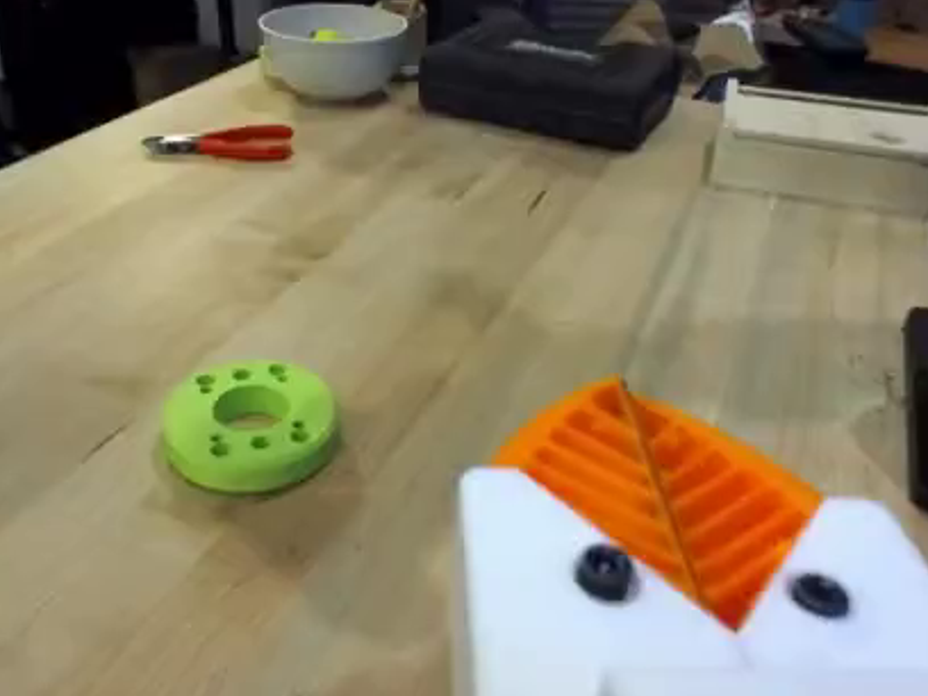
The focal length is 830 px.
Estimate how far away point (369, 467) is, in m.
0.419
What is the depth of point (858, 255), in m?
0.628
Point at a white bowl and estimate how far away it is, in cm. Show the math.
Pixel: (333, 69)
Endpoints: (264, 52), (401, 52)
Size in the image = 401 - 264 = 137 px
True size: about 13.7 cm
Distance = focal length * true size / size in the image = 830 * 13.7 / 137 = 83.0 cm
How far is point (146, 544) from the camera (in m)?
0.373
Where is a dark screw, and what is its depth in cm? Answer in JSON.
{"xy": [606, 569], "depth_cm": 11.2}
